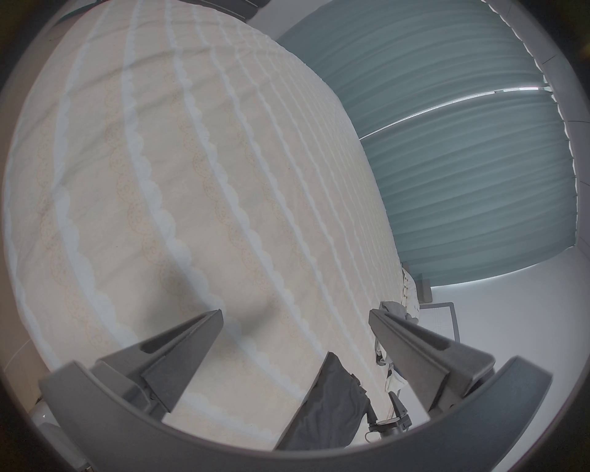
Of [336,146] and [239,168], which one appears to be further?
[336,146]

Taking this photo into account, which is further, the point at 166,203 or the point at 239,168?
the point at 239,168

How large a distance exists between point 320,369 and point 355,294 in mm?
198

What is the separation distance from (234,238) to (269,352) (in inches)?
5.43

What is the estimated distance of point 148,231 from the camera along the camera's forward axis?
0.330 feet

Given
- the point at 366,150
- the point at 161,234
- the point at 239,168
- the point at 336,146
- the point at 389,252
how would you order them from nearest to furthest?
the point at 161,234 → the point at 239,168 → the point at 336,146 → the point at 389,252 → the point at 366,150

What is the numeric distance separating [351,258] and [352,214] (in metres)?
0.147

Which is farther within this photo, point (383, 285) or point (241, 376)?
point (383, 285)

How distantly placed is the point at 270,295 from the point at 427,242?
1.764 meters

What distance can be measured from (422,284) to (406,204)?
0.910m

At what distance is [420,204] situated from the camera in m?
1.225

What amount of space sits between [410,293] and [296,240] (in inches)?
49.85

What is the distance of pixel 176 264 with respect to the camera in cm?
11.5

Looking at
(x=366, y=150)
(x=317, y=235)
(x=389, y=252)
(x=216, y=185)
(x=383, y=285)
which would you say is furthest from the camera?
(x=366, y=150)

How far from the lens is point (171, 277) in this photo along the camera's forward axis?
10.9 centimetres

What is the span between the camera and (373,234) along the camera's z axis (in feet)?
2.023

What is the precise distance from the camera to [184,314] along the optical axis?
0.109 m

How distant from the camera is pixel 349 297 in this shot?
0.335m

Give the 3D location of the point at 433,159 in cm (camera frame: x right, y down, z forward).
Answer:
(118.9, -65.3, 101.1)

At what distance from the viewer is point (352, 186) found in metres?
0.524

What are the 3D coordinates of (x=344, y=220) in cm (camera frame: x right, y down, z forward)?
(12.6, -3.9, 39.2)

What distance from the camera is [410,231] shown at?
53.87 inches

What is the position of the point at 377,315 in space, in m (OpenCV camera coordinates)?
(0.048, 0.046, 0.080)
